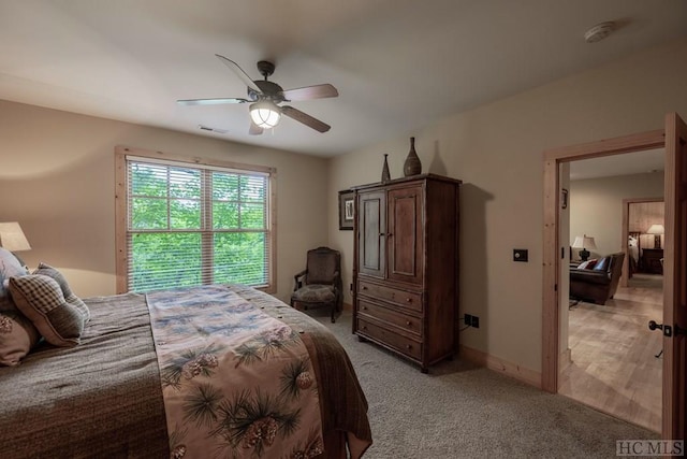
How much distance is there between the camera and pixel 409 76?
2340mm

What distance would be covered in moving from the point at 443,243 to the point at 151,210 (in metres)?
3.48

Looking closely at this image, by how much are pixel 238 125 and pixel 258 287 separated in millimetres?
2298

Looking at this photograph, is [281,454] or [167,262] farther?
[167,262]

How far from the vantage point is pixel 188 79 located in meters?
2.35

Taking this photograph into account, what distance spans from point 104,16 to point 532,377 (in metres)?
4.05

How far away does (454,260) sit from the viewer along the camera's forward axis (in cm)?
304

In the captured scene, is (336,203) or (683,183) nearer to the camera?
(683,183)

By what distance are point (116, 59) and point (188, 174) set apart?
184 cm

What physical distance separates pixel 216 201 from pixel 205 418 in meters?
3.33

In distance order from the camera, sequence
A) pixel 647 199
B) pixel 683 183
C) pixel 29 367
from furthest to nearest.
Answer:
1. pixel 647 199
2. pixel 683 183
3. pixel 29 367

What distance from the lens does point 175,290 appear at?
2.70m

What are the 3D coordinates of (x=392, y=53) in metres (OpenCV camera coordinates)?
(0.34, -1.24, 2.03)

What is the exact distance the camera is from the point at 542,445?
1.82 meters

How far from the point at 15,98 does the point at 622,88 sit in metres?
5.16

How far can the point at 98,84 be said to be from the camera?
2438mm

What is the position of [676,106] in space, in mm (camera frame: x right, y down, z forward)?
(2188, -803, 1890)

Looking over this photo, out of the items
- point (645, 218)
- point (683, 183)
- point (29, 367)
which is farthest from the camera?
point (645, 218)

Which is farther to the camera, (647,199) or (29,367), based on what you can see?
(647,199)

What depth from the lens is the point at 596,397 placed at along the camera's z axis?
2336mm

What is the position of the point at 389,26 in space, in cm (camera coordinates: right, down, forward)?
(28, -124, 175)

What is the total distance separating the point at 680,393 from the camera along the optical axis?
144 cm

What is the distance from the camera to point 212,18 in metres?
1.68
